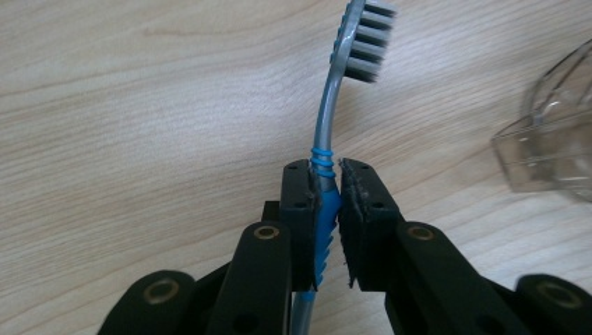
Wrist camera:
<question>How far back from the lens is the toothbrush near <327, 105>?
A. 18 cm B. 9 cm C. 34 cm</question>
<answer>B</answer>
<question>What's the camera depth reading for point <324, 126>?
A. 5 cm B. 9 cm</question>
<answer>B</answer>
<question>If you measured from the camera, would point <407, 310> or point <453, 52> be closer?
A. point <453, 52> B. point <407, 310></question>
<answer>B</answer>
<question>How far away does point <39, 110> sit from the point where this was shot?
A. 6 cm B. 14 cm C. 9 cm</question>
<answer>B</answer>
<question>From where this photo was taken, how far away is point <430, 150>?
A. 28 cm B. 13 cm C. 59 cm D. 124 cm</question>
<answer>B</answer>
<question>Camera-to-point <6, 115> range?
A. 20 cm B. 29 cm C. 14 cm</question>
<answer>C</answer>
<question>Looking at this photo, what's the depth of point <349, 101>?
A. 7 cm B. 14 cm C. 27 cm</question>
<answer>B</answer>
